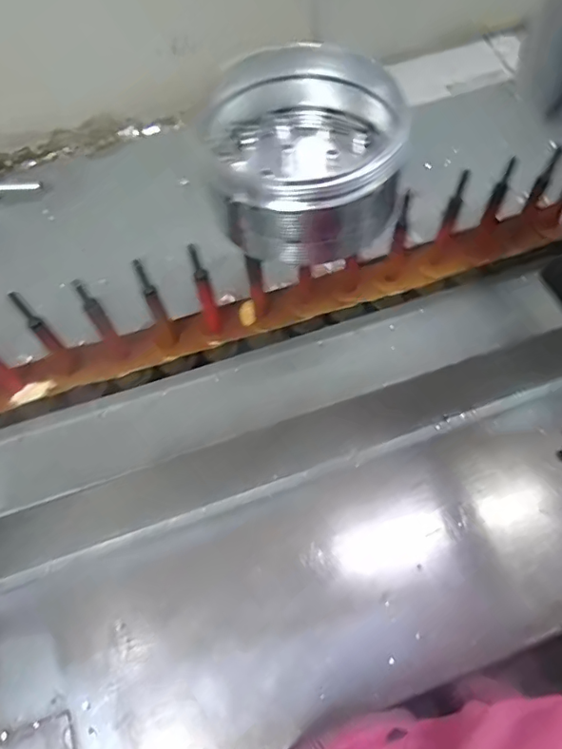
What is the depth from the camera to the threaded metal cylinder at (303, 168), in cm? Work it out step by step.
Edge pixels: (302, 43), (302, 266)
Physical size parallel to the image plane ~ 18.4 cm
Size in pixels = 266 - 43 = 223 px
Focal length ~ 530 px
Distance = focal length * physical size / size in pixels = 530 * 18.4 / 223 = 43.7 cm
